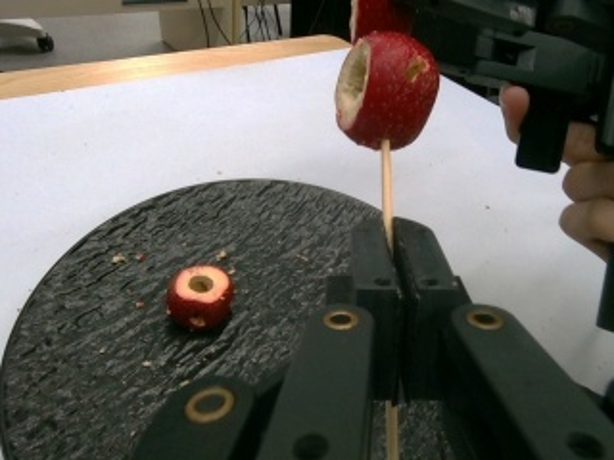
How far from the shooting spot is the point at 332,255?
0.813ft

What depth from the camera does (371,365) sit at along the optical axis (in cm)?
6.1

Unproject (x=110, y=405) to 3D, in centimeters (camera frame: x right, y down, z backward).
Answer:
(-7.7, 6.9, -17.1)

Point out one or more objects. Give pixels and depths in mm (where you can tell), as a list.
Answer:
- round black plate (83, 365): 180 mm
- thin wooden skewer (384, 192)

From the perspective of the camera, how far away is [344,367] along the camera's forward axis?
0.060m

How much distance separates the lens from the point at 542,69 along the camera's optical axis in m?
0.148

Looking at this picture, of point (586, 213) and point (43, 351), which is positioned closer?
point (586, 213)

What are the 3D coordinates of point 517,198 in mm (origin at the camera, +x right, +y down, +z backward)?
(179, -27, -338)

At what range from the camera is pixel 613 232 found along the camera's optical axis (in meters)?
0.133

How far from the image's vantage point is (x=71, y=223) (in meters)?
0.259

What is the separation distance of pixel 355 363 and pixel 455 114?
1.430ft

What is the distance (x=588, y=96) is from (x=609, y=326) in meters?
0.086

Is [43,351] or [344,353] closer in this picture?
[344,353]

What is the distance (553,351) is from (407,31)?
205 millimetres

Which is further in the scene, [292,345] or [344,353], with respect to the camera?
[292,345]

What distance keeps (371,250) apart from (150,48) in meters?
1.973

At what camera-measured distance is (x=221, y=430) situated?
54mm

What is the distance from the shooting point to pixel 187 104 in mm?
378
